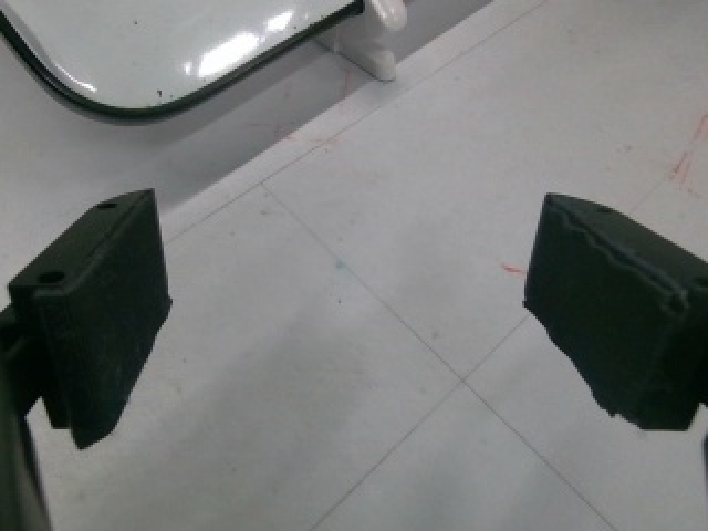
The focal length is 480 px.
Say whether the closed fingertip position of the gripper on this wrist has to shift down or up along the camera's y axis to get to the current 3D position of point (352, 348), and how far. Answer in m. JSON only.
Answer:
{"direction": "down", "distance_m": 0.029}

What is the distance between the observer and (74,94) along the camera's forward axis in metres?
0.127

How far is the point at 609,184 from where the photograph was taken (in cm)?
17.9

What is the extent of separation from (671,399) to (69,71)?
0.156m

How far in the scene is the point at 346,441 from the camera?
127 millimetres

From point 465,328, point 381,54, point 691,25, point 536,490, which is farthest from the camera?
point 691,25

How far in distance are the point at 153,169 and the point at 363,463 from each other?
0.122 metres

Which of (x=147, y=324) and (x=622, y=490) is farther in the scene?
(x=622, y=490)

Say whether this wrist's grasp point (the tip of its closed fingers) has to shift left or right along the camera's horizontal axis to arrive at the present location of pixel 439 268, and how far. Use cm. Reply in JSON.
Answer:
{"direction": "right", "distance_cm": 3.0}

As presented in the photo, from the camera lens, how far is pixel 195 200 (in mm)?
163

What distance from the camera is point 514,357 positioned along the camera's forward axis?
0.143m

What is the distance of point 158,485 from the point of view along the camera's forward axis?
11.7cm

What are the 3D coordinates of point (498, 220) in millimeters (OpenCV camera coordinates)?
(49, -15, 167)

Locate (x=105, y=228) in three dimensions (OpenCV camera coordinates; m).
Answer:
(-0.044, -0.006, 0.082)

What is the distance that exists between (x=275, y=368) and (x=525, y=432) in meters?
0.070

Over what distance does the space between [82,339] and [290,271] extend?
0.086 metres

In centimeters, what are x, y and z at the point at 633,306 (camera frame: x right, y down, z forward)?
(4.4, 0.6, 7.9)

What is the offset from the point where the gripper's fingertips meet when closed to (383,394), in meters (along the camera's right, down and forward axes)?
(0.011, 0.040, 0.026)

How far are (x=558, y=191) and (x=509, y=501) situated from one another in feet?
0.346

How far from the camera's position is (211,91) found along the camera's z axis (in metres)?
0.148

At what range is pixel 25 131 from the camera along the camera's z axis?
0.570ft

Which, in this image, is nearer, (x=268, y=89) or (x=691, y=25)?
(x=268, y=89)

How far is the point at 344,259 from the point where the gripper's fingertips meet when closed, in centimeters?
4.7

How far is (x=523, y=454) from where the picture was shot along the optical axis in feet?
0.423

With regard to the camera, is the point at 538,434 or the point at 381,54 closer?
the point at 538,434

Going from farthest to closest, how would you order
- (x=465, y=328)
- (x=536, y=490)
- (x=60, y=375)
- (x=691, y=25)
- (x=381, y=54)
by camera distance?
1. (x=691, y=25)
2. (x=381, y=54)
3. (x=465, y=328)
4. (x=536, y=490)
5. (x=60, y=375)

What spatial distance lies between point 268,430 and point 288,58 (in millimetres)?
153
